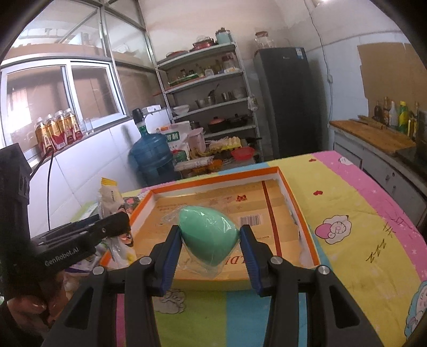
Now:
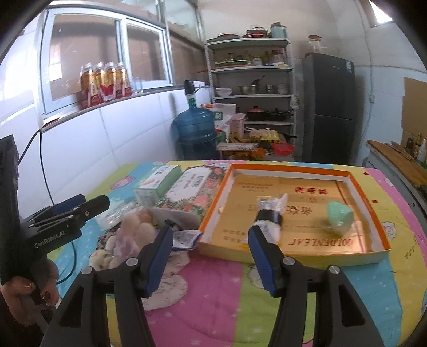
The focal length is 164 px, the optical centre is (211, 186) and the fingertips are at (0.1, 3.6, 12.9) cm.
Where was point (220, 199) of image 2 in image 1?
[132, 227]
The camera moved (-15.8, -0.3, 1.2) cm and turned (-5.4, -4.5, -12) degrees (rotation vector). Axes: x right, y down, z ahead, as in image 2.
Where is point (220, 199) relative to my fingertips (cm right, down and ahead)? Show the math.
In image 1: (132, 227)
Lens distortion: too large to triangulate
Depth ≈ 29.6 cm
Right of the camera = (x - centre x) * depth / focal length = (220 - 211) * 29.6 / 164 = 1.6 cm
Down from the camera = (y - centre y) * depth / focal length = (199 - 186) * 29.6 / 164 = 2.3 cm
From the fingertips = (right, down, depth) - fingertips = (1.6, 2.3, 29.6) - (0.1, 3.6, 12.9) = (1.5, -1.3, 16.7) cm
Between the fingers? no
